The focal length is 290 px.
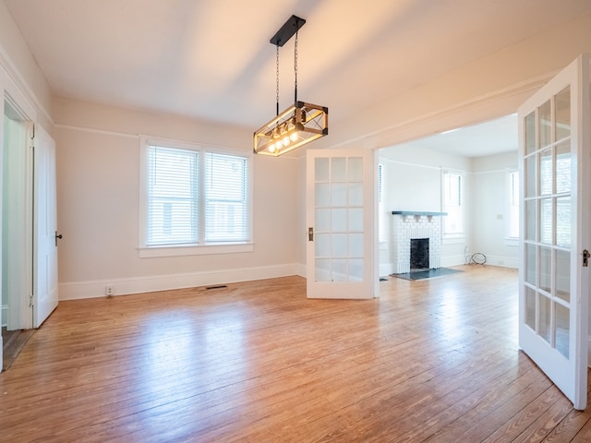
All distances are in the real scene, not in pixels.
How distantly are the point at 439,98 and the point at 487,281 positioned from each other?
3863 mm

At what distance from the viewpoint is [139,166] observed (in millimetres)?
4469

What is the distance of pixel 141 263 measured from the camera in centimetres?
450

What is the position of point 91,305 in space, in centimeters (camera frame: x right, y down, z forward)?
(-274, 112, 384)

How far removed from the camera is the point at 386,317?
3.43m

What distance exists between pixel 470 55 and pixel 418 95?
701 mm

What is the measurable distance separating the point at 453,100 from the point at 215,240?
4101mm

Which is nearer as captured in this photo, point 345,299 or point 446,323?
point 446,323

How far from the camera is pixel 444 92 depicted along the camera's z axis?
3232mm

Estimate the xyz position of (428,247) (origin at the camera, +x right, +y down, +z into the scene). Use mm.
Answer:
(3055, 607, 6578)

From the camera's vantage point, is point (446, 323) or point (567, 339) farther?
point (446, 323)

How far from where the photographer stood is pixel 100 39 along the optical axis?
2.68 metres

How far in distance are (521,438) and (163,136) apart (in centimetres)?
525

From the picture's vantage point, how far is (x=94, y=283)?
4199 millimetres

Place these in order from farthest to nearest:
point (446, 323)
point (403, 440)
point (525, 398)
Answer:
point (446, 323) → point (525, 398) → point (403, 440)

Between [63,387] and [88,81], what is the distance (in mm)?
3382

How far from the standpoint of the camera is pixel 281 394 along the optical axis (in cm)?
194

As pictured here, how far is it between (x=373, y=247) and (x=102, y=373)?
11.1 feet

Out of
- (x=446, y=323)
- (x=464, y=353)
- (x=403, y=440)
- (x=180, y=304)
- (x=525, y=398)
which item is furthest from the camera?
(x=180, y=304)

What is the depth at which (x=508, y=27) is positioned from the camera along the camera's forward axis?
244 centimetres

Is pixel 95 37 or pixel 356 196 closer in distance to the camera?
pixel 95 37

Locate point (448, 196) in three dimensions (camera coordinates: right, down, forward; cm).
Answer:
(390, -65, 728)

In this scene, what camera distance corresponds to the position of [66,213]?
13.2ft
